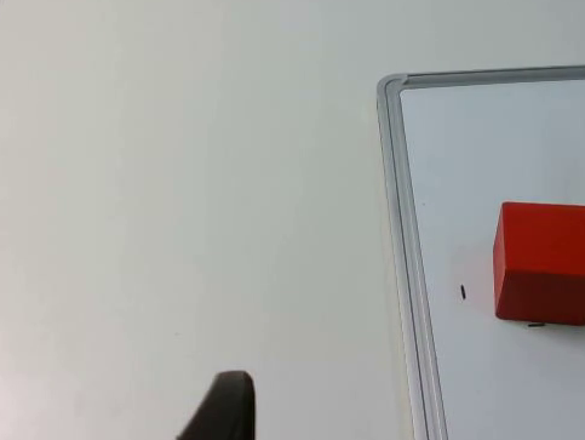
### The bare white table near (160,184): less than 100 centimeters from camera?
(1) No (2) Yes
2

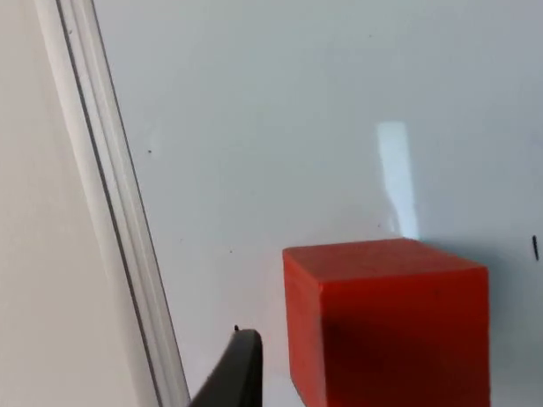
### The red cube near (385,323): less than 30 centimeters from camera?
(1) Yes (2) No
1

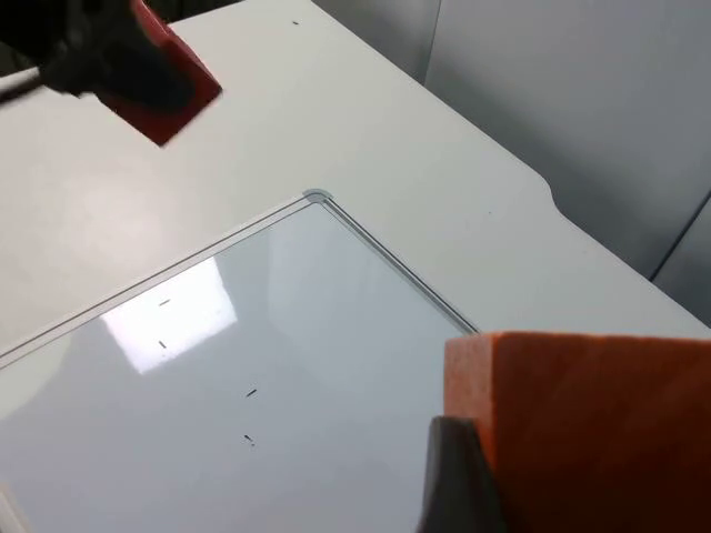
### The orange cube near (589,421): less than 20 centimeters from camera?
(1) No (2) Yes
2

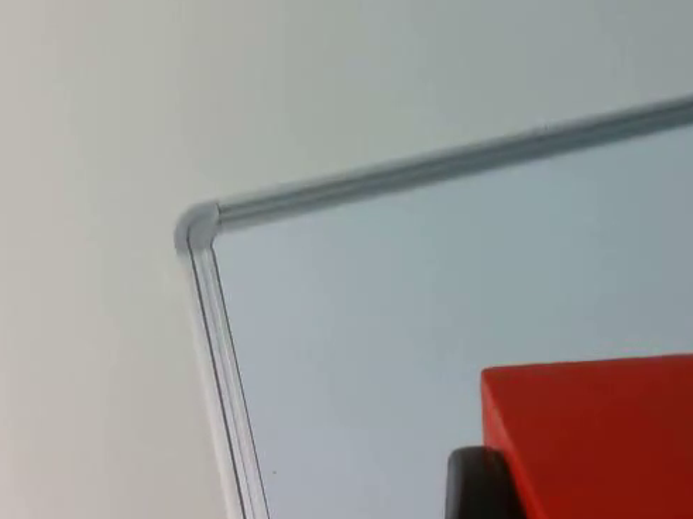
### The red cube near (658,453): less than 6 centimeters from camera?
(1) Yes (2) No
2

